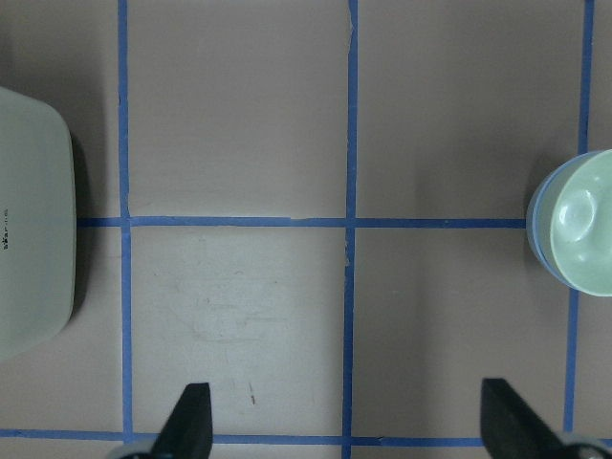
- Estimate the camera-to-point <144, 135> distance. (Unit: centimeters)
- roughly 47.0 cm
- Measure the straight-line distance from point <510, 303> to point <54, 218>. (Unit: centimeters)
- roughly 47.0 cm
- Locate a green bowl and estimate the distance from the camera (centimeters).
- <582, 234>, 45.4 cm
